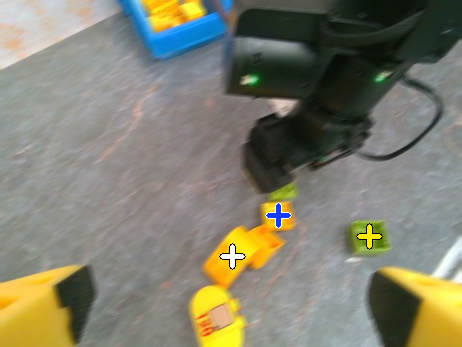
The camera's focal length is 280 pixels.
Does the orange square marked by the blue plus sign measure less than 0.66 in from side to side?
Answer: no
